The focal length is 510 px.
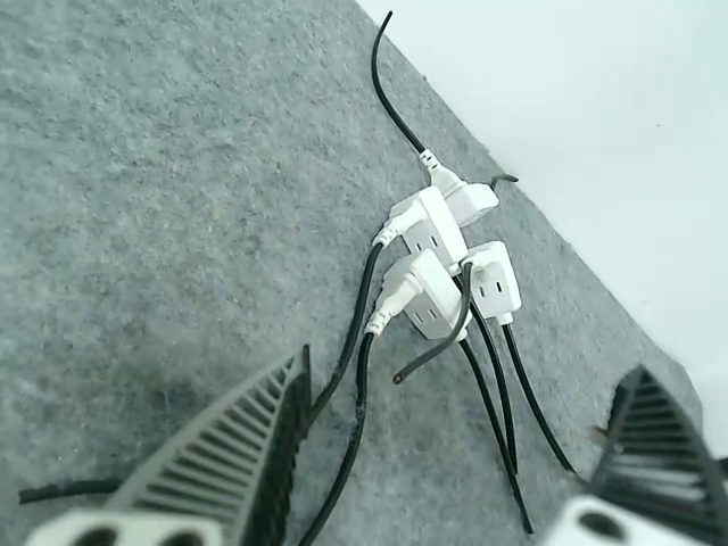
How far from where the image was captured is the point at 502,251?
13.86 inches

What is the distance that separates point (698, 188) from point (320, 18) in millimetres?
394

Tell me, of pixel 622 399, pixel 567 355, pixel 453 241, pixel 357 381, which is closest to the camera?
pixel 622 399

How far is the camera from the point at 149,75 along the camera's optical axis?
0.740ft

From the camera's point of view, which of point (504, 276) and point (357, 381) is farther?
point (504, 276)

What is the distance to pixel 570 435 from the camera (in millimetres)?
397

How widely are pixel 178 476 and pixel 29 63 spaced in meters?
0.178

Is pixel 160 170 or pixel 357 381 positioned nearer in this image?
pixel 160 170

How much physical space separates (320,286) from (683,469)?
19.1 centimetres

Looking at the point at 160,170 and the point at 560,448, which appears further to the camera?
the point at 560,448

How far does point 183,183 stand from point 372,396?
0.133 m

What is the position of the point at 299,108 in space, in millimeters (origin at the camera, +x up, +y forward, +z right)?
(97, 299, -36)

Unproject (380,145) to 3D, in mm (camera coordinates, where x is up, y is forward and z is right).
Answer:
(89, 350, 13)

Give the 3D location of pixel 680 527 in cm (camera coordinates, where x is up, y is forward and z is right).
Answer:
(-3.6, 7.2, 4.5)

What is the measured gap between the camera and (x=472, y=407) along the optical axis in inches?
12.36

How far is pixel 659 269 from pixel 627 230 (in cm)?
7.6

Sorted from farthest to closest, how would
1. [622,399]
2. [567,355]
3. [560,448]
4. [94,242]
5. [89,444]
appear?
[567,355], [560,448], [94,242], [89,444], [622,399]

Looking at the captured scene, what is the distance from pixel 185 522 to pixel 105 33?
0.215m

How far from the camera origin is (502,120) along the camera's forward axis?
469 mm

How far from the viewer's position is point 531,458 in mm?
343

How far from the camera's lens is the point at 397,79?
0.407 m

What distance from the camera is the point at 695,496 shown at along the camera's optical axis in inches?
2.99

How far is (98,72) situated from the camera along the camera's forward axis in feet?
0.680
